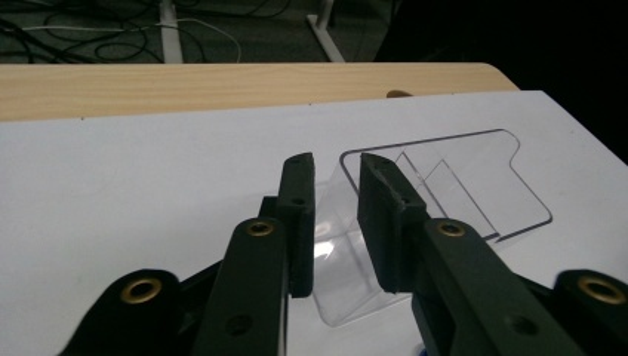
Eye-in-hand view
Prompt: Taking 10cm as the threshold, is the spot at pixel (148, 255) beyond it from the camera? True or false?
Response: True.

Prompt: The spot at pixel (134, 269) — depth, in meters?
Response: 0.197m.

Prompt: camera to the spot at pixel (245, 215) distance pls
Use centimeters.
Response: 23.8cm.

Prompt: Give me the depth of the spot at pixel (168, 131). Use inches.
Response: 10.6in.

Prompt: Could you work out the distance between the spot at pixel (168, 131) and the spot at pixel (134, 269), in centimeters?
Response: 11.9cm.

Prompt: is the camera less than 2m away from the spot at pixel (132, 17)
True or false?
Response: True.

